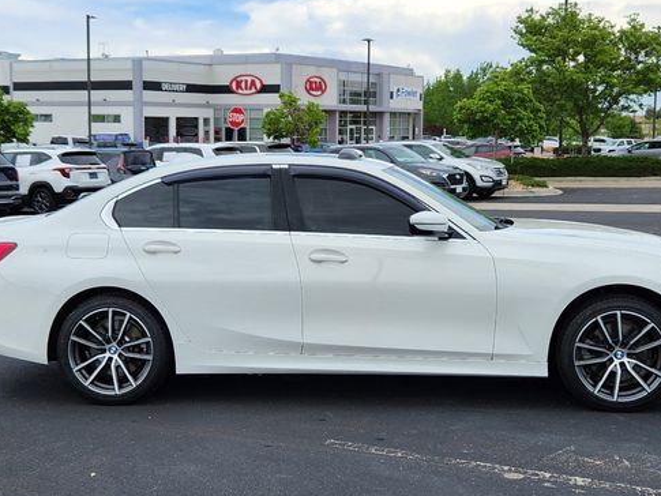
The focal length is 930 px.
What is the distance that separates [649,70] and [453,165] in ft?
57.9

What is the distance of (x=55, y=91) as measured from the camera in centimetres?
7461

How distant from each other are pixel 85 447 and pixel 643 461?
3.06 m

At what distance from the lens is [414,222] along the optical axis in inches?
222

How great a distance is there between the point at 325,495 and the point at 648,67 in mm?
38751

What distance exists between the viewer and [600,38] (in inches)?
1557

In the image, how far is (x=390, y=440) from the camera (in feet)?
17.3

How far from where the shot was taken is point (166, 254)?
593cm

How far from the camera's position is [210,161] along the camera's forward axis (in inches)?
246

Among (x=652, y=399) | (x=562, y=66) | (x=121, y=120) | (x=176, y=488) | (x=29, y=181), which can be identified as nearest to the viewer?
(x=176, y=488)

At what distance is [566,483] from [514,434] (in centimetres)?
80

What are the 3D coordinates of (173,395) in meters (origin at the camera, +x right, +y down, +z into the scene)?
(-1.06, 1.00, 6.31)

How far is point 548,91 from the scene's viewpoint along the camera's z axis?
40673 millimetres

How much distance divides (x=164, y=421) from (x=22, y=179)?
58.4ft

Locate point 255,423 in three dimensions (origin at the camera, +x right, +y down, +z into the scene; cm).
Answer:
(-46, 106, 566)

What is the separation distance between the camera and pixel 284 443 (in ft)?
17.3

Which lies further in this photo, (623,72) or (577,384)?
(623,72)

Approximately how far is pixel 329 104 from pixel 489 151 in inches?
1433

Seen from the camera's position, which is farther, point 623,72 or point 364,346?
point 623,72

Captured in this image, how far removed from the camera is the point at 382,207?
233 inches

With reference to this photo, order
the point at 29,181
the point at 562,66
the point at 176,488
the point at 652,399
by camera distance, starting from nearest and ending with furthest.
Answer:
1. the point at 176,488
2. the point at 652,399
3. the point at 29,181
4. the point at 562,66

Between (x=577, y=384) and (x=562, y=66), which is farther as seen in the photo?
(x=562, y=66)

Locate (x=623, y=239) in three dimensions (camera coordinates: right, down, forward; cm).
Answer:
(191, -6, 605)
